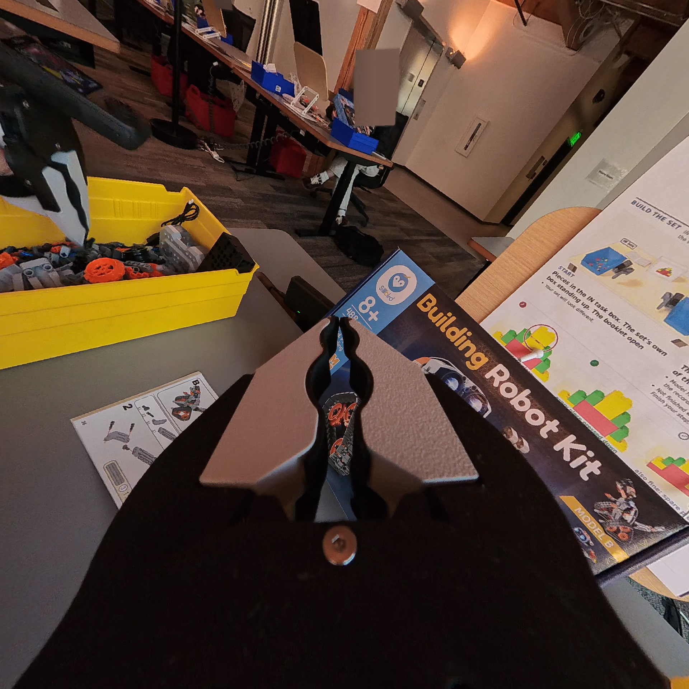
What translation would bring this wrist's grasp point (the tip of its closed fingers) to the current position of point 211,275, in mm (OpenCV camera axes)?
(-160, -72, 200)

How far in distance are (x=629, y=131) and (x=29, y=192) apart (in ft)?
15.202

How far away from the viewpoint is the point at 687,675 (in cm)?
35.9

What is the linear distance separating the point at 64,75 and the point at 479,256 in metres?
4.858

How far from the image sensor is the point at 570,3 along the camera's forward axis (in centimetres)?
392.8

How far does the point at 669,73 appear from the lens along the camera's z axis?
2699 mm

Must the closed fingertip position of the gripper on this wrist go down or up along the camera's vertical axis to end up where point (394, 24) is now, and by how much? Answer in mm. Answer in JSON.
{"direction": "up", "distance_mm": 5016}

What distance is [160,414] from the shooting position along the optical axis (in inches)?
12.29

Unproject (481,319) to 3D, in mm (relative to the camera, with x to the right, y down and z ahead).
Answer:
(161, -29, 338)

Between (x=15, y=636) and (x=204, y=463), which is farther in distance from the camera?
(x=15, y=636)

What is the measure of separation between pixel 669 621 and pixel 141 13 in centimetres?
632.6

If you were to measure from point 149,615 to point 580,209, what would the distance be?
412 mm

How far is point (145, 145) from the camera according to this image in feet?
7.545

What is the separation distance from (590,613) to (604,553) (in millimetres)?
239

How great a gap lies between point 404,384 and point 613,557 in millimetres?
244

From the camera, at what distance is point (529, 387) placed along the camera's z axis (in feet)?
0.800

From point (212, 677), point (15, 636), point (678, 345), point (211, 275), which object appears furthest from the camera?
point (211, 275)

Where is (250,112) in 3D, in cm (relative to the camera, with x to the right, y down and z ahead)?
(-145.4, -358.0, 446.1)

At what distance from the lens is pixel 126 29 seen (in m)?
4.114

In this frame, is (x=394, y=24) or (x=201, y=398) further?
(x=394, y=24)

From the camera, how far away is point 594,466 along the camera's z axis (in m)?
0.215

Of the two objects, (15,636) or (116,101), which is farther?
(116,101)

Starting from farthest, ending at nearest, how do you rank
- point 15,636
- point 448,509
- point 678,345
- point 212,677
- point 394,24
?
point 394,24 → point 678,345 → point 15,636 → point 448,509 → point 212,677

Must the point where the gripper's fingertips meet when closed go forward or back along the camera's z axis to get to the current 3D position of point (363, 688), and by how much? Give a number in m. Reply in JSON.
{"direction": "back", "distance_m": 0.116}

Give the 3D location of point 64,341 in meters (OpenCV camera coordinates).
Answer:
(-0.289, -0.003, 0.298)

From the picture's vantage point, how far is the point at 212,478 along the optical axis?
6.5cm

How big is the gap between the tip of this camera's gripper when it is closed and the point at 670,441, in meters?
0.327
